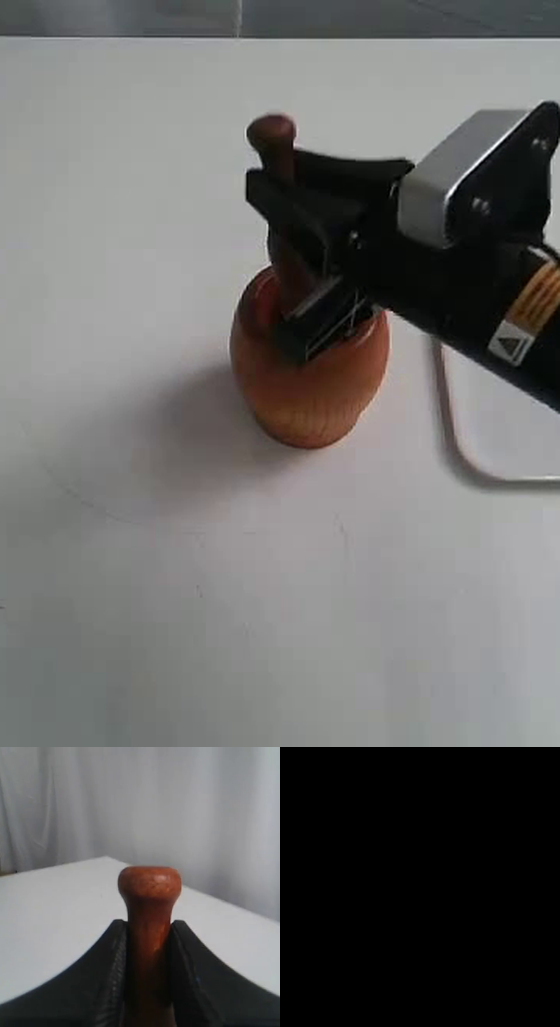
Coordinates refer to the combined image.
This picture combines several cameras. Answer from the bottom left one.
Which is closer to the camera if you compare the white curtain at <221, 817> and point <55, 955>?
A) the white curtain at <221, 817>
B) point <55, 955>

B) point <55, 955>

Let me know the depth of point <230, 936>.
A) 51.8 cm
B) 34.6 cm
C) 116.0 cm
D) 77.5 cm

A) 51.8 cm

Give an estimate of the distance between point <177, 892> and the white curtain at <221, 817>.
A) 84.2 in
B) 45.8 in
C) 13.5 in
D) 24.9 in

D) 24.9 in

